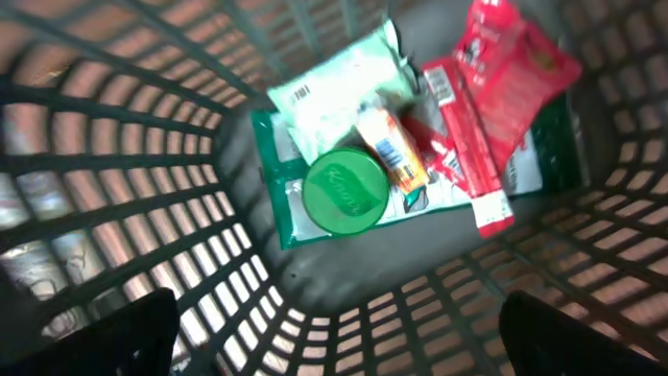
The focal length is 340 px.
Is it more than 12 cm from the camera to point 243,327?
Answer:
yes
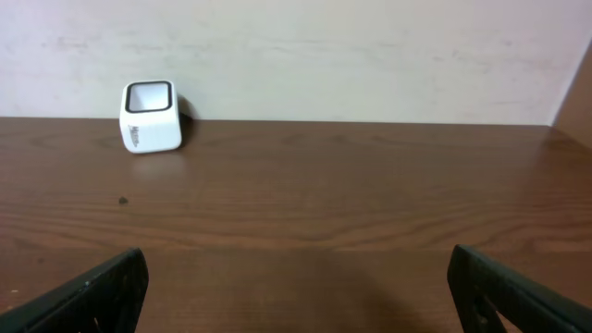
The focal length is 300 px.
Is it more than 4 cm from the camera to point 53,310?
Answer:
yes
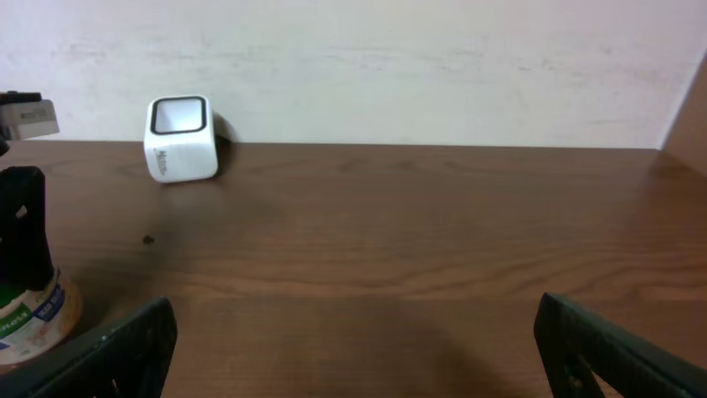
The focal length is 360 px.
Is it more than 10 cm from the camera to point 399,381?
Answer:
yes
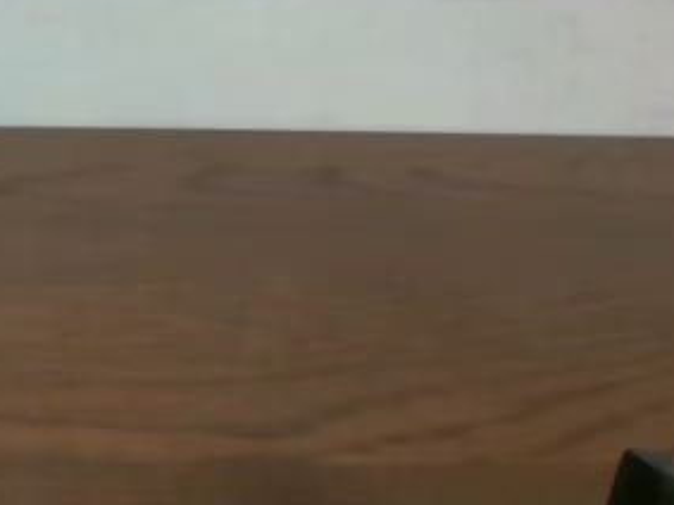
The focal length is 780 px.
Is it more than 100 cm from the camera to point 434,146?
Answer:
no
